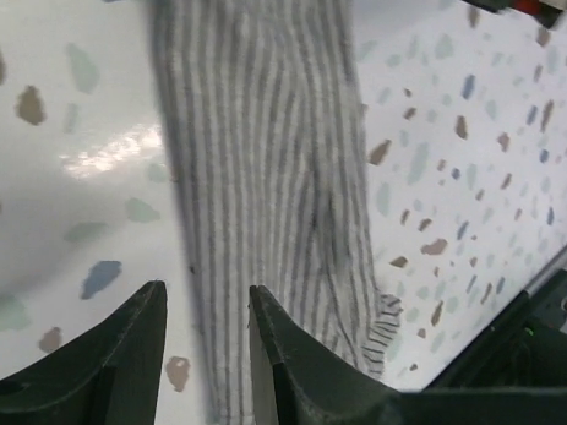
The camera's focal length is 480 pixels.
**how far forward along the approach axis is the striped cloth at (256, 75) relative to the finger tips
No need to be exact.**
10 cm

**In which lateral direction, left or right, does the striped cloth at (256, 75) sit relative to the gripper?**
right

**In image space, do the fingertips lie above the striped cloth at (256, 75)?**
no

